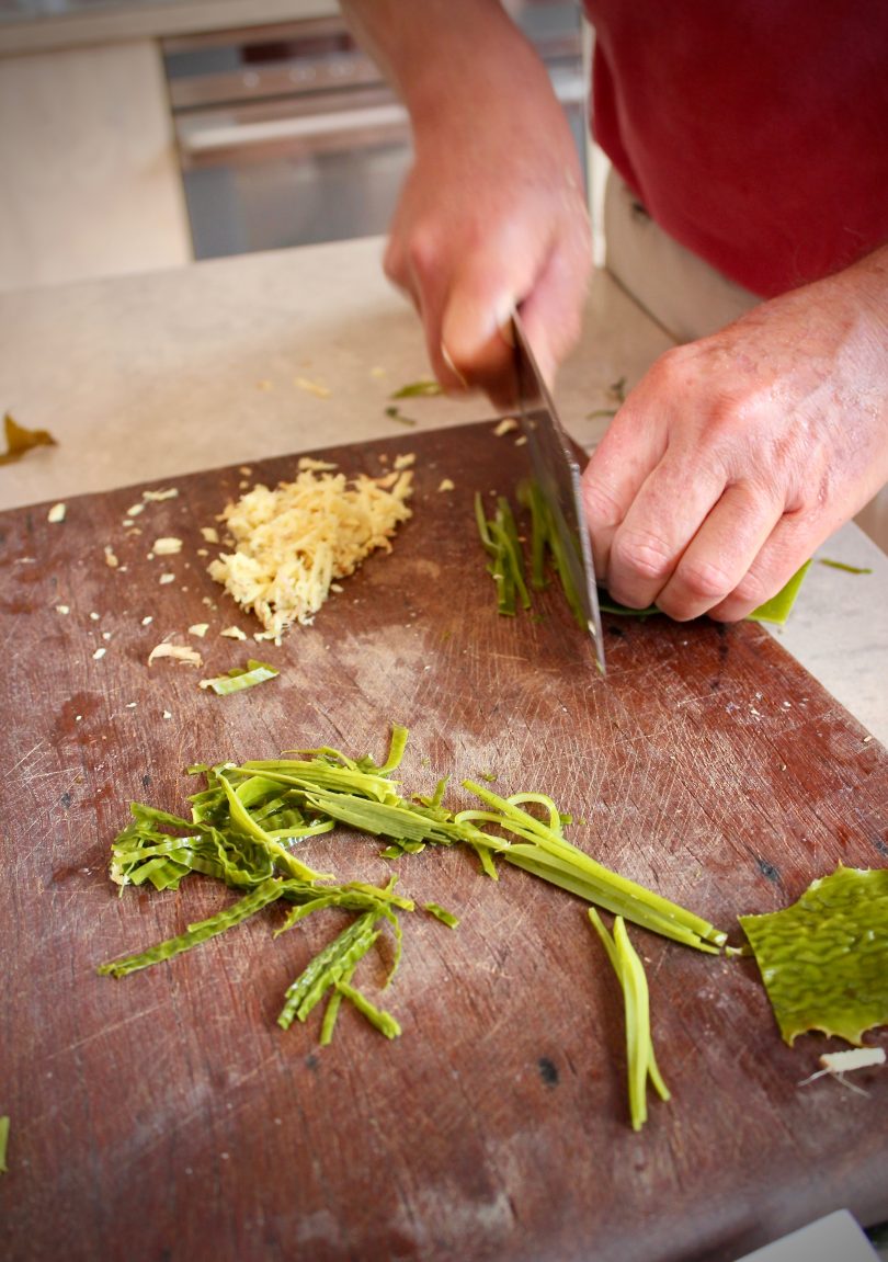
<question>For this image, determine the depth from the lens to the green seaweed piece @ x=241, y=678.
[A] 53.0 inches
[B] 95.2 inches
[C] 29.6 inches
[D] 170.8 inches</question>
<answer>C</answer>
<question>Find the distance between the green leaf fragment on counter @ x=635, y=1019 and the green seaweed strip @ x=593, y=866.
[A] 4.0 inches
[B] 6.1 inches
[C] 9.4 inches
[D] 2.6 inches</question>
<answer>D</answer>
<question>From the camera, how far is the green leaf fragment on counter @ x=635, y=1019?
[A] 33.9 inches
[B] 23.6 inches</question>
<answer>B</answer>
